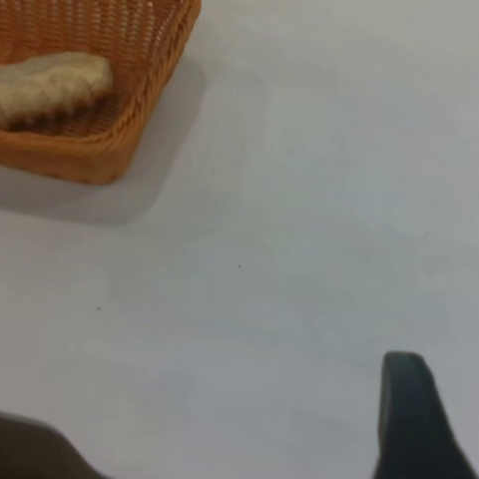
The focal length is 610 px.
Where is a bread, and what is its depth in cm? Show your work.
Pixel: (33, 88)
Edges: (27, 59), (40, 119)
Size in pixels = √((40 - 27)² + (119 - 59)²) = 61 px
Actual size ≈ 4.9 cm
Depth = focal length · actual size / size in pixels = 610 · 4.9 / 61 = 49.0 cm
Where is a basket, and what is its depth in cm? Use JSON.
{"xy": [70, 156], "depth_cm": 41.1}
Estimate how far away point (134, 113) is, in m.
0.425
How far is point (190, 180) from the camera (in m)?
0.513
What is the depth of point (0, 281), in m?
0.452
